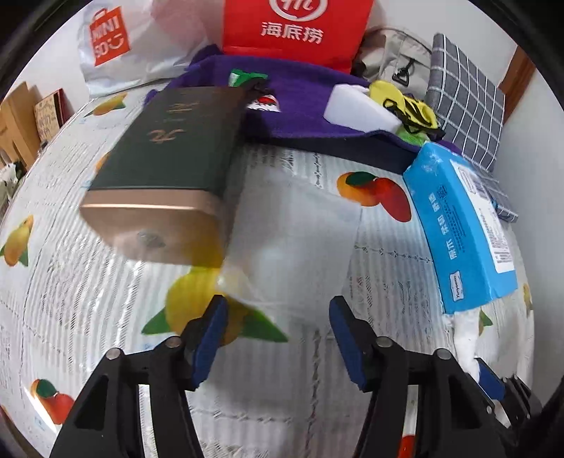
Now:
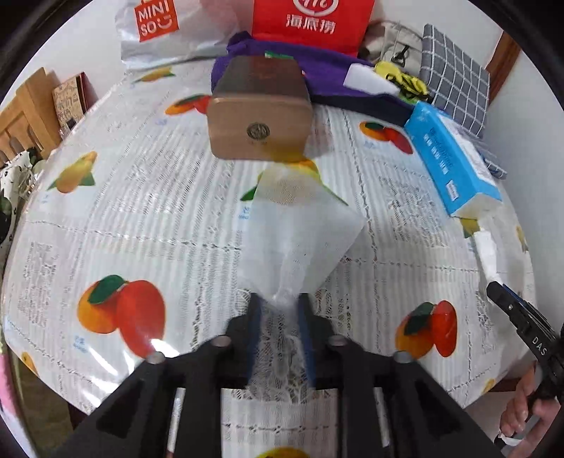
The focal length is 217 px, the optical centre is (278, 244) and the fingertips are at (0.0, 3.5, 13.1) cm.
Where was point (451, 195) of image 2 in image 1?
[453, 291]
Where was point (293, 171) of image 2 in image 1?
[214, 284]
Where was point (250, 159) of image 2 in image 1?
[161, 261]
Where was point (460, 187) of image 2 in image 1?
[468, 285]
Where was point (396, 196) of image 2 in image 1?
[372, 308]
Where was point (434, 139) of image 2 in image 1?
[443, 203]
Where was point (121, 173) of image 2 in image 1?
[45, 259]
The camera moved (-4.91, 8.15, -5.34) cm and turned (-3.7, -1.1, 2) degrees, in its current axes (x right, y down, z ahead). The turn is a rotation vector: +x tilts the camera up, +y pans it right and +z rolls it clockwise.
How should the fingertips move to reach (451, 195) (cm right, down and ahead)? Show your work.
Same point in image 1: (453, 291)
Lens distortion: too large to triangulate
Depth ≈ 18.7 cm
Right of the camera ≈ 19.9 cm
Down from the camera ≈ -5.7 cm
Offset = (right, down, depth) − fingertips = (19.9, -5.7, 18.7) − (0.0, 3.5, 13.1) = (19.9, -9.2, 5.6) cm
Would closing now pinch that exact spot? no
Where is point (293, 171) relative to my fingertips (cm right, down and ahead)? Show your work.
Same point in image 1: (214, 284)
Lens distortion: small
Corrected for the turn = (214, 284) rotated by (3.7, 1.1, -2) degrees = (220, 272)
Shift in y = 272 − 171 = 101 px
Pixels from centre = 272 − 244 = 28 px
Depth = (focal length × move down − pixels from centre × move ahead) / shift = (217 × 8.15 − 28 × (-5.34)) / 101 = (1768.55 − (-149.52)) / 101 = 1918.07 / 101 = 19.0 cm
Right of the camera ≈ 1.4 cm
Down from the camera ≈ -6.7 cm
Offset = (right, down, depth) − fingertips = (1.4, -6.7, 19.0) − (0.0, 3.5, 13.1) = (1.4, -10.2, 5.9) cm
Would closing now pinch that exact spot? no
